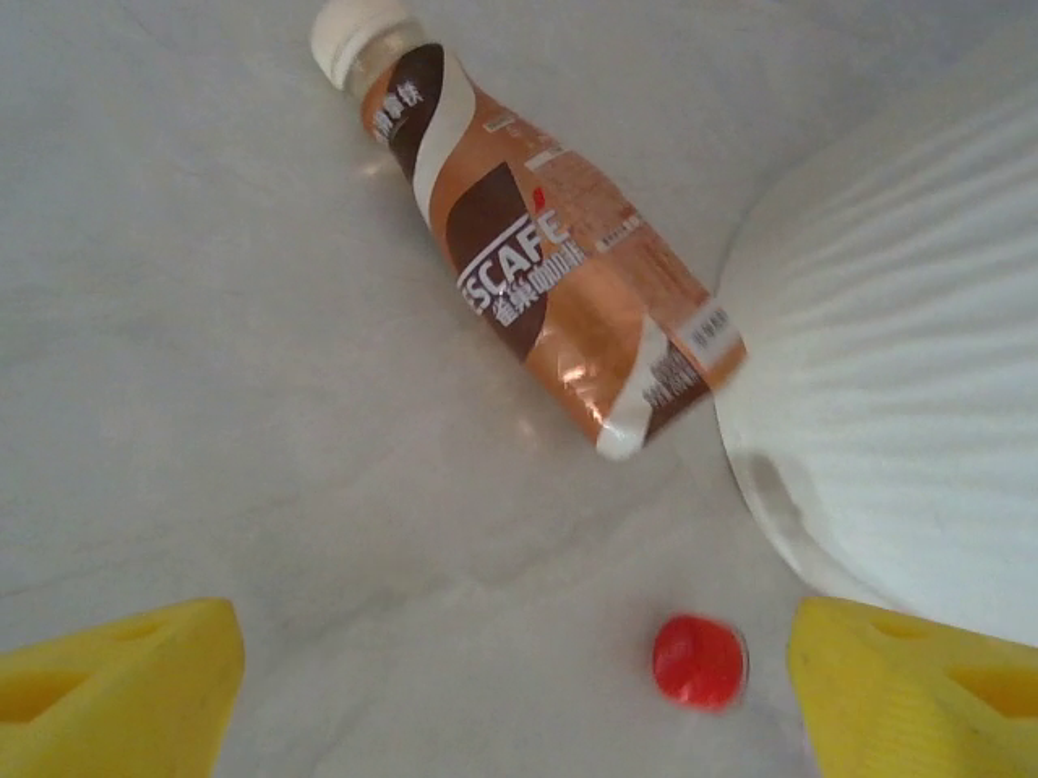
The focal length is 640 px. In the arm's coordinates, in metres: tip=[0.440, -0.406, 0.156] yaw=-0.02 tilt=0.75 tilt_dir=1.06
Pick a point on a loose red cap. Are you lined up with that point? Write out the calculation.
Loose red cap: at (701, 660)
Spot straight below the gripper: (361, 569)
Gap right in the picture ≈ 0.105 m
Gap up in the picture ≈ -0.032 m
Picture right, in the arm's axes = (cos(yaw), sin(yaw)) = (cos(-0.02), sin(-0.02)) = (1.000, -0.020)
Picture up, in the arm's axes = (-sin(yaw), cos(yaw)) = (0.020, 1.000)
Move = gap right * picture right + gap up * picture up = 0.105 * (1.000, -0.020) + (-0.032) * (0.020, 1.000) = (0.104, -0.034) m
New position = tip + move = (0.440, -0.406) + (0.104, -0.034) = (0.544, -0.440) m
Length of the move = sqrt(0.104^2 + (-0.034)^2) = 0.109 m
Lined up (within 0.02 m)? 0.109 >= 0.02, so no
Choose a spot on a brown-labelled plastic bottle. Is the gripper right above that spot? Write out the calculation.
Brown-labelled plastic bottle: at (545, 276)
Spot straight below the gripper: (361, 569)
Gap right in the picture ≈ 0.037 m
Gap up in the picture ≈ 0.082 m
Picture right, in the arm's axes = (cos(yaw), sin(yaw)) = (cos(-0.02), sin(-0.02)) = (1.000, -0.020)
Picture up, in the arm's axes = (-sin(yaw), cos(yaw)) = (0.020, 1.000)
Move = gap right * picture right + gap up * picture up = 0.037 * (1.000, -0.020) + 0.082 * (0.020, 1.000) = (0.039, 0.081) m
New position = tip + move = (0.440, -0.406) + (0.039, 0.081) = (0.479, -0.325) m
Length of the move = sqrt(0.039^2 + 0.081^2) = 0.090 m
Lined up (within 0.02 m)? 0.090 >= 0.02, so no
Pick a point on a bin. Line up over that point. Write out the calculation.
Bin: at (909, 357)
Spot straight below the gripper: (361, 569)
Gap right in the picture ≈ 0.129 m
Gap up in the picture ≈ 0.058 m
Picture right, in the arm's axes = (cos(yaw), sin(yaw)) = (cos(-0.02), sin(-0.02)) = (1.000, -0.020)
Picture up, in the arm's axes = (-sin(yaw), cos(yaw)) = (0.020, 1.000)
Move = gap right * picture right + gap up * picture up = 0.129 * (1.000, -0.020) + 0.058 * (0.020, 1.000) = (0.130, 0.055) m
New position = tip + move = (0.440, -0.406) + (0.130, 0.055) = (0.570, -0.351) m
Length of the move = sqrt(0.130^2 + 0.055^2) = 0.141 m
Already lined up (within 0.02 m)? 0.141 >= 0.02, so no
